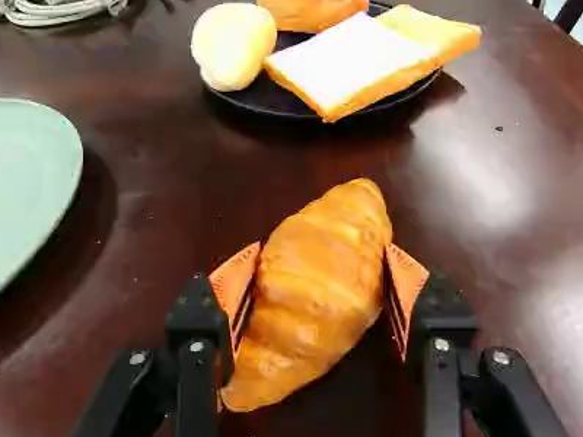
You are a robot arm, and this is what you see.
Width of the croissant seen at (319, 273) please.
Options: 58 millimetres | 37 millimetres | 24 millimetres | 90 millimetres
58 millimetres
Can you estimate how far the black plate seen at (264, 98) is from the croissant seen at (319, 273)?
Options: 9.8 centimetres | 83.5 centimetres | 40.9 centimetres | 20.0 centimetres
20.0 centimetres
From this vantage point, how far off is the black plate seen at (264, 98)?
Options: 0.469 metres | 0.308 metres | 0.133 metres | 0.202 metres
0.308 metres
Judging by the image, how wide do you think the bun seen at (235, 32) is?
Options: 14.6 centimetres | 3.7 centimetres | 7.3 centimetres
7.3 centimetres
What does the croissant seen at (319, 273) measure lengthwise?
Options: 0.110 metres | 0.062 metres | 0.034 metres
0.110 metres
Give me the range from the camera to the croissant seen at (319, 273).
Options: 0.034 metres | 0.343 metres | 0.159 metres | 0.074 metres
0.159 metres
